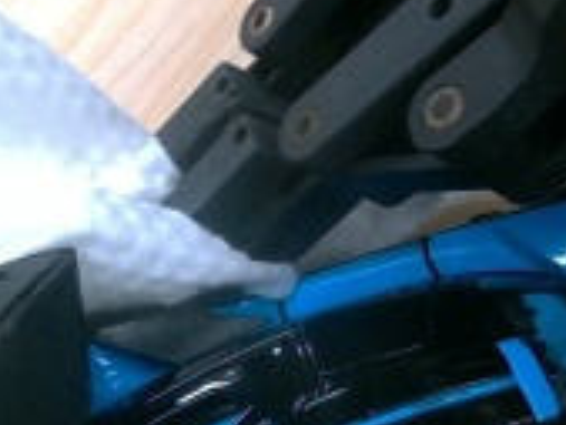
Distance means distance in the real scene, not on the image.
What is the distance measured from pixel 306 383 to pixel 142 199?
0.115 feet

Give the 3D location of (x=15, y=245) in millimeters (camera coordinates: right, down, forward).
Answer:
(-35, 4, 97)

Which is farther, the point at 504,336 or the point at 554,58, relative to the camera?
the point at 504,336

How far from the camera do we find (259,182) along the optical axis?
3.75 inches

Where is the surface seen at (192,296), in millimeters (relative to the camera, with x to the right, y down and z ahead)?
(-13, 12, 104)

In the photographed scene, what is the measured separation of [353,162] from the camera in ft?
0.291

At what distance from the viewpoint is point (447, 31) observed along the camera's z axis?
77 mm

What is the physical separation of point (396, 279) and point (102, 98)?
5.2 centimetres

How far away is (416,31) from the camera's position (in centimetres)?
8.0

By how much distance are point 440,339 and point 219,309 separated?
0.102 ft

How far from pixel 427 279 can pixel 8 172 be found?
0.205ft

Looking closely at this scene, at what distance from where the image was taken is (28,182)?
0.103 m

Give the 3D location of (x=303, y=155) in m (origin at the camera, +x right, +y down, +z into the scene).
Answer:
(0.003, -0.007, 0.087)

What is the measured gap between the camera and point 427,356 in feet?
0.308

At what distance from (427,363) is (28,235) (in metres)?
0.055

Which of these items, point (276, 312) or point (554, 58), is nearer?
point (554, 58)

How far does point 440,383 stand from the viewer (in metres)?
0.090

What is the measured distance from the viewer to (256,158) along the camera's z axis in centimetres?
9.3

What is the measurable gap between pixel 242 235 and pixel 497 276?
39mm

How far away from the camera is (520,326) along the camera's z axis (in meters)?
0.099

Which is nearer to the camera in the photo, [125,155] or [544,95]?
[544,95]
